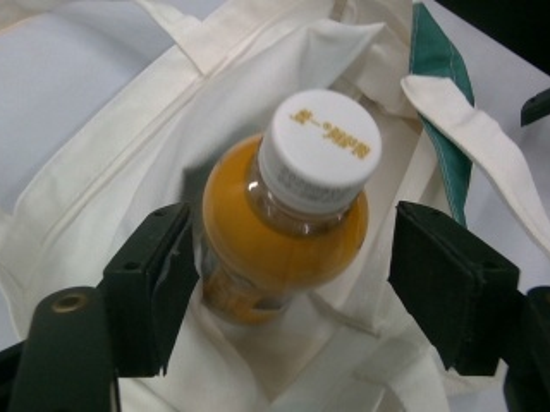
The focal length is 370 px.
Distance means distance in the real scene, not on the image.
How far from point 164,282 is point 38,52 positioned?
0.293 m

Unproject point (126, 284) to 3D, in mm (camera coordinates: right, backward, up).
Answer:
(-28, -69, -15)

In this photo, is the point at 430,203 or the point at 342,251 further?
the point at 430,203

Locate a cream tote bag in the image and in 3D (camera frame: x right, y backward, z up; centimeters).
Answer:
(152, 110), at (-8.1, -24.2, 6.3)

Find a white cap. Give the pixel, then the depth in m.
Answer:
(320,146), 0.093 m

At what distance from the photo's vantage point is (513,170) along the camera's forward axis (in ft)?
0.601

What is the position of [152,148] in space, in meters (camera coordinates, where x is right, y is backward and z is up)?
(-0.080, -0.239, 0.037)

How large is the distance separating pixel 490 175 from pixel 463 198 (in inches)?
0.62

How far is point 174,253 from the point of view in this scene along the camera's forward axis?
84 mm

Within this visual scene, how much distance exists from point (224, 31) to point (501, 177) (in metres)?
0.197

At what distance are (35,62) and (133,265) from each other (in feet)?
0.932

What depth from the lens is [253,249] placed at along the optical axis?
0.116 meters

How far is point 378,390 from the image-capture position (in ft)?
0.466

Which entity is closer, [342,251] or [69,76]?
[342,251]

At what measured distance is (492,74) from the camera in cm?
36.8

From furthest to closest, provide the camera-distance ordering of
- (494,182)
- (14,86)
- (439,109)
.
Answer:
(14,86) > (439,109) > (494,182)

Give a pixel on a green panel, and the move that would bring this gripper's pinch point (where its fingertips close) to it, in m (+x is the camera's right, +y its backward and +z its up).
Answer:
(437, 52), offset (0.093, -0.113, 0.100)

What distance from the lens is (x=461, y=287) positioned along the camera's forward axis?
74 millimetres

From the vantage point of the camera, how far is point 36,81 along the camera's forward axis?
0.269 metres

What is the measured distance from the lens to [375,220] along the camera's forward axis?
276 millimetres
